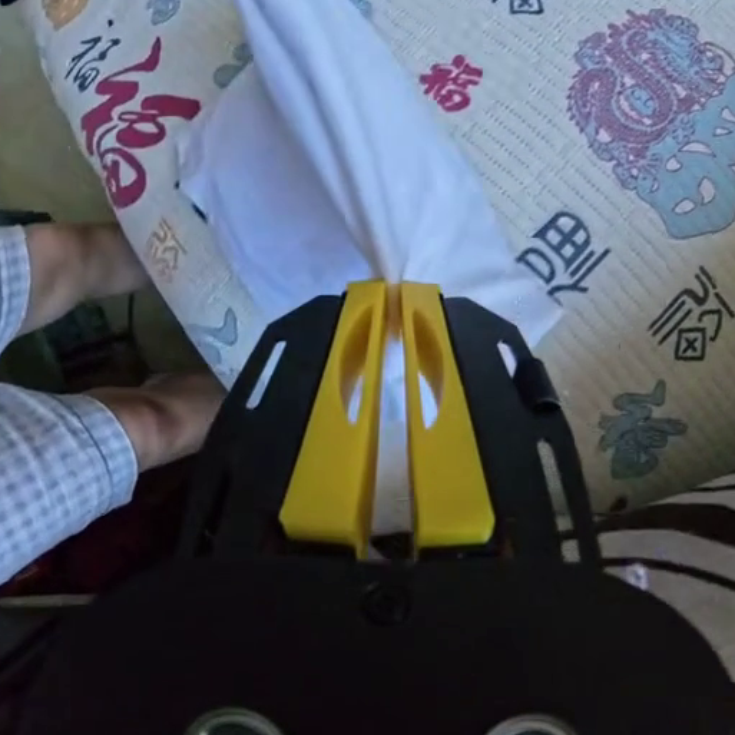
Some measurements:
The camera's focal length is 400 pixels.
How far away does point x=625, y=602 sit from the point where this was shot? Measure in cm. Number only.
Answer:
4.7
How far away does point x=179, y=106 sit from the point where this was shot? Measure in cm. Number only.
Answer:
34.0
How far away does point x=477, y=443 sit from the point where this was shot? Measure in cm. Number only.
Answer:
7.5
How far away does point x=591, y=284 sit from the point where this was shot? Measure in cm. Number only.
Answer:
28.4
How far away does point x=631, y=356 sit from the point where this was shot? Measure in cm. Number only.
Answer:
29.2
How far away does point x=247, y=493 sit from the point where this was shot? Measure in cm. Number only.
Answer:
7.0
